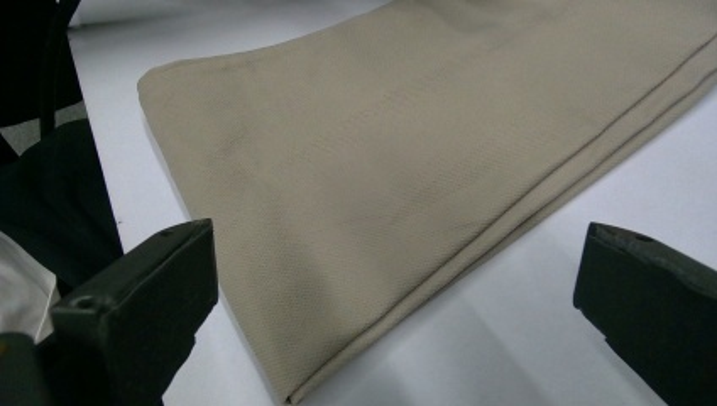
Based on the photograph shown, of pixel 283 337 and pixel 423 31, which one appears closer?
pixel 283 337

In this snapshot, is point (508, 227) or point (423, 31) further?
point (423, 31)

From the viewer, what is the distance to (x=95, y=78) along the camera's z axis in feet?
0.802

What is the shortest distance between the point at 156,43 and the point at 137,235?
16.6 cm

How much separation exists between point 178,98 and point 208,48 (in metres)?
0.063

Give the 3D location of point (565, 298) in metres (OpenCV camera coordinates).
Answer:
(0.071, 0.032, 0.123)

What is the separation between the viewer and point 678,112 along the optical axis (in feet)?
0.528

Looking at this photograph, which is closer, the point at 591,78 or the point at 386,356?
the point at 386,356

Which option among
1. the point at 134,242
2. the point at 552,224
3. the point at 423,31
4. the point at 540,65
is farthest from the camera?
the point at 423,31

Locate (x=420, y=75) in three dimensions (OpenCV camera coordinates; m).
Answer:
(0.034, -0.068, 0.194)

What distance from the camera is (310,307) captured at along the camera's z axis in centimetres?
13.1

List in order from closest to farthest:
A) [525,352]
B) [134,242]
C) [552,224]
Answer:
[525,352] → [552,224] → [134,242]

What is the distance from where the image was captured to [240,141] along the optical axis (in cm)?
18.3

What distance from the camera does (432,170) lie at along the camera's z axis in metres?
0.158

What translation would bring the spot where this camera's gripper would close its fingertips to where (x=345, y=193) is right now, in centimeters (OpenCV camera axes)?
(-1.4, -1.3, 4.5)

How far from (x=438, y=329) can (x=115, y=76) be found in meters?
0.256

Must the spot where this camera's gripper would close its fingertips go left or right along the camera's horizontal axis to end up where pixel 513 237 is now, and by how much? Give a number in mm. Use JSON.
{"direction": "right", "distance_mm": 50}

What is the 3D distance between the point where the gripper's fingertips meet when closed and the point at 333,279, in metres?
0.035

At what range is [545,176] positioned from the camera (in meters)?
0.150

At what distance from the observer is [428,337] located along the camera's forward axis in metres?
0.123

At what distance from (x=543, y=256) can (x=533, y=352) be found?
3.5 centimetres

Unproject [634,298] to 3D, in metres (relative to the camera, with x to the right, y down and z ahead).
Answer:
(0.056, 0.019, 0.074)

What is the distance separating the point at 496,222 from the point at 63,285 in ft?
0.845

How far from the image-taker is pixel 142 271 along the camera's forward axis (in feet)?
0.203

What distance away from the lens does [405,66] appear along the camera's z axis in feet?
0.654

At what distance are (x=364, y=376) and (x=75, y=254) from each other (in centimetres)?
23.0

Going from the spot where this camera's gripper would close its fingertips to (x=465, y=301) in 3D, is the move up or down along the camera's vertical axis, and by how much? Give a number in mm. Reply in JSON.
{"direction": "down", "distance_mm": 26}
